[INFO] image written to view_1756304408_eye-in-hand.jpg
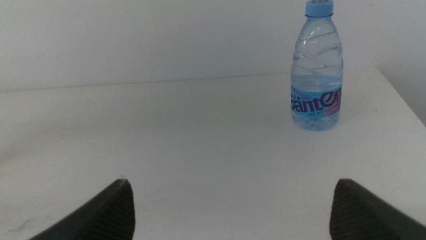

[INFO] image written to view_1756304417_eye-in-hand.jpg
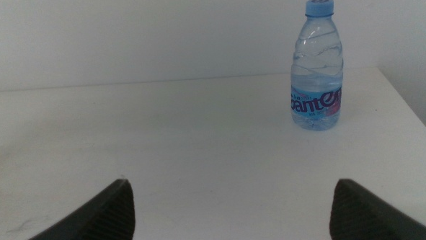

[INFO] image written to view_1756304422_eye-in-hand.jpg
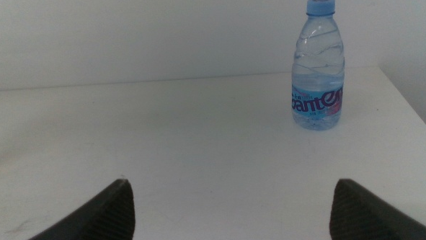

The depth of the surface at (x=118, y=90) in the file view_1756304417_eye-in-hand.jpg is 24.3 in.
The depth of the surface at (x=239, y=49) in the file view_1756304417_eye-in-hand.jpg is 24.0 in.
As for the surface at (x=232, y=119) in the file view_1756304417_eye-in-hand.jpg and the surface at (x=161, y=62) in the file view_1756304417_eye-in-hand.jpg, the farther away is the surface at (x=161, y=62) in the file view_1756304417_eye-in-hand.jpg.
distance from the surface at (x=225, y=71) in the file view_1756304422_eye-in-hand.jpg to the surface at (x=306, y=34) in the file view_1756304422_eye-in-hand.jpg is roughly 10.1 in
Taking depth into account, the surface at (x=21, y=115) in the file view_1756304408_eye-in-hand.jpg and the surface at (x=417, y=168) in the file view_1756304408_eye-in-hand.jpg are 23.3 in apart.
